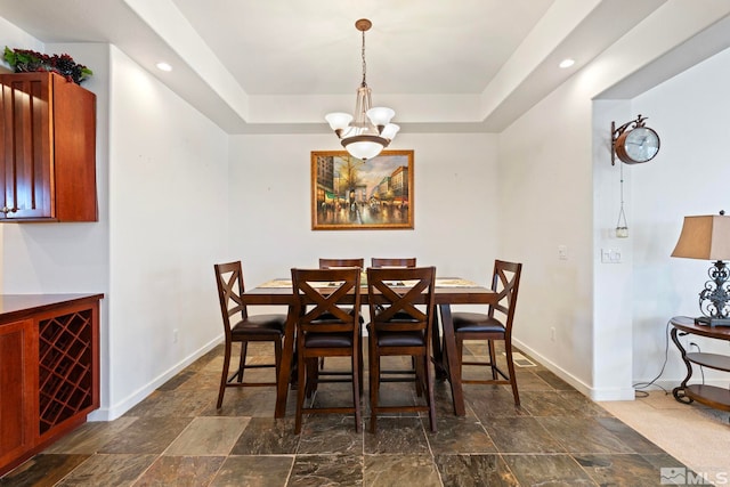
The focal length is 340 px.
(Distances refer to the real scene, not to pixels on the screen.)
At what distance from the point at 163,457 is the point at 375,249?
118 inches

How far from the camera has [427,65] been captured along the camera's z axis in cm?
328

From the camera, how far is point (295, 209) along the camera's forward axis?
4.38m

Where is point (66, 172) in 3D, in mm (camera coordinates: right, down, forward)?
(-1888, -448, 2146)

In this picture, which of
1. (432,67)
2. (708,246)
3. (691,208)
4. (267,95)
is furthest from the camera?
(267,95)

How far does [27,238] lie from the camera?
2.33 m

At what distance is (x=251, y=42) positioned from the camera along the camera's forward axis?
290 cm

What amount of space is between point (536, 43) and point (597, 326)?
226 centimetres

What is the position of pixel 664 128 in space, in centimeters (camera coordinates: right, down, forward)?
(239, -92, 271)

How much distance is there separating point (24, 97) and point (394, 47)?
8.54ft

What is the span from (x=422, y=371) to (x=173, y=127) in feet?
10.00

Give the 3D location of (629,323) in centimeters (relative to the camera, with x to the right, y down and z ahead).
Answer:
(205, 62, 263)

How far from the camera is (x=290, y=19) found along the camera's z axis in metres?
2.59

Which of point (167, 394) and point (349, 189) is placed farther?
point (349, 189)

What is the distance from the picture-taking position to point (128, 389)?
8.18 ft

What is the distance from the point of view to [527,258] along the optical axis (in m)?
3.65

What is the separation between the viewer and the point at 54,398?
6.61ft

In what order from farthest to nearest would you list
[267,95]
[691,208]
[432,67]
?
[267,95] > [432,67] > [691,208]

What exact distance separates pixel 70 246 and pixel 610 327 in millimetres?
4009

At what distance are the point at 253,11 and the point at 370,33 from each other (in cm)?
90

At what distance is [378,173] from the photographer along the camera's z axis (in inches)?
171

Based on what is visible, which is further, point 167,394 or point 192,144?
point 192,144
